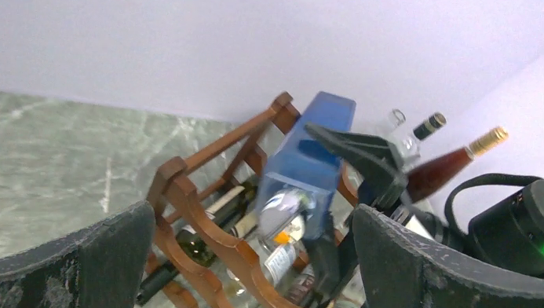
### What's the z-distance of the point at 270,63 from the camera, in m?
0.676 metres

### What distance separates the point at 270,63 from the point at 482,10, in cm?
42.7 centimetres

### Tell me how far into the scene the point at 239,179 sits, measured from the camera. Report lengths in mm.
691 millimetres

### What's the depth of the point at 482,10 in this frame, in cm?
67.5 centimetres

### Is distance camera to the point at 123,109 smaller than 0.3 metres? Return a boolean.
false

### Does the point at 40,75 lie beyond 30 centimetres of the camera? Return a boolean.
true

